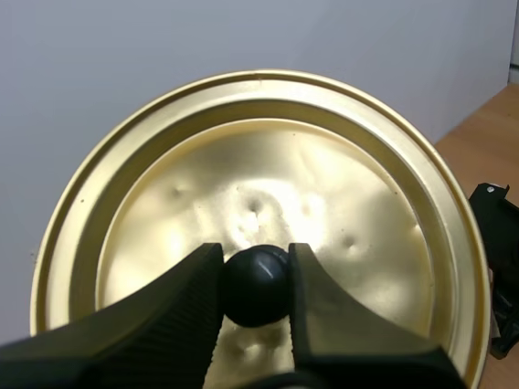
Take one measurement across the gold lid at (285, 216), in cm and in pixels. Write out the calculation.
Real span ≈ 16.1 cm
Opposite edges: (64, 190), (480, 240)
Span in the image = √((480 - 64)² + (240 - 190)²) = 419 px
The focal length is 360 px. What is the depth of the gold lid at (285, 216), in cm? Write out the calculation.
Depth = focal length · real span / span in the image = 360 · 16.1 / 419 = 13.8 cm
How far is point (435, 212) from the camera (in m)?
0.138
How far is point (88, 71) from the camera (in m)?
0.291
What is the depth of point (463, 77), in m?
0.627
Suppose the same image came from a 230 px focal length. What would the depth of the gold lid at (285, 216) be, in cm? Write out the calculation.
Depth = focal length · real span / span in the image = 230 · 16.1 / 419 = 8.8 cm
